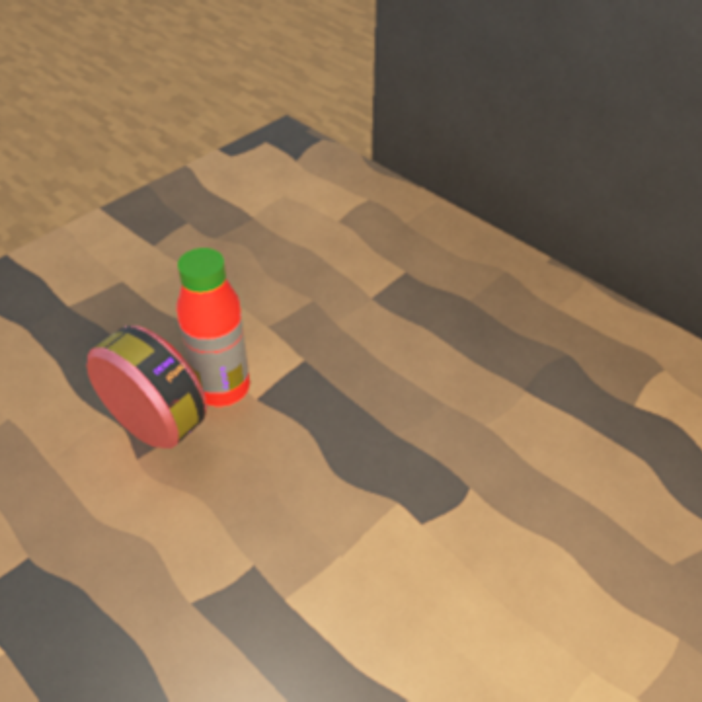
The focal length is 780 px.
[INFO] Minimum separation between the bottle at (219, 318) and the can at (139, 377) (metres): 0.02
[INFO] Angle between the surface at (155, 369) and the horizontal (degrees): 30
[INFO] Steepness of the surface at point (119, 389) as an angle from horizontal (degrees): 90
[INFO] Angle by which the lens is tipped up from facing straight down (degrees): 43
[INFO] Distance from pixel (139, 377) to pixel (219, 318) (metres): 0.06
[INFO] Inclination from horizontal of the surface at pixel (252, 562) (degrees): 0
